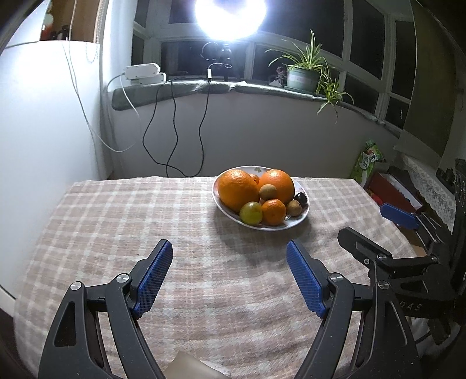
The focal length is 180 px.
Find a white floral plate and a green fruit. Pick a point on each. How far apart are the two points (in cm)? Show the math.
White floral plate: pixel (290, 221), depth ≈ 27.1 cm
Green fruit: pixel (251, 211), depth ≈ 24.8 cm
Difference in the image plane ≈ 6.9 cm
Depth difference = 27.1 − 24.8 = 2.3 cm
Straight-line distance = √(difference in the image plane² + depth difference²) = √(6.9² + 2.3²) = 7.3 cm
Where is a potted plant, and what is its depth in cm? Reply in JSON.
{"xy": [305, 73], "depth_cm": 54.9}
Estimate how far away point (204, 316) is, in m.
0.17
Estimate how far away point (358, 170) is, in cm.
78.4
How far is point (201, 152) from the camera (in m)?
0.66
